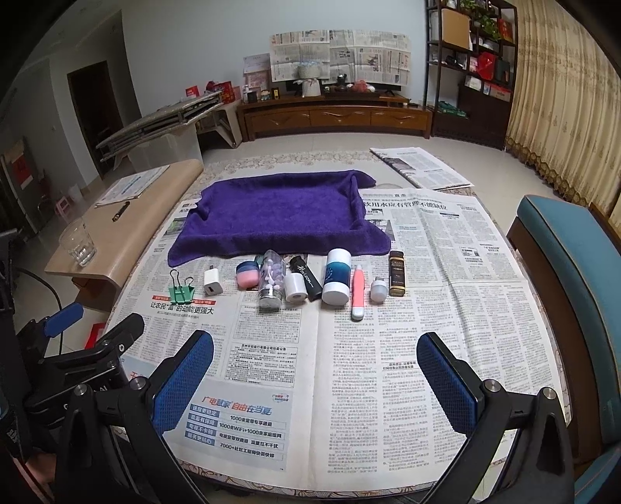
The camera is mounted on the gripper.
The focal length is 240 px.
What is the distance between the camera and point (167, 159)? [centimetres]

133.8 centimetres.

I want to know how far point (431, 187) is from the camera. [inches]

19.7 inches.

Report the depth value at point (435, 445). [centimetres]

18.1 centimetres.

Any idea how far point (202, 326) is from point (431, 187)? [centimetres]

55.0 centimetres.

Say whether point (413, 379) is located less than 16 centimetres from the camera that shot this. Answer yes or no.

No.

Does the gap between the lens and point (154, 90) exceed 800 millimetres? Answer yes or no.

Yes.

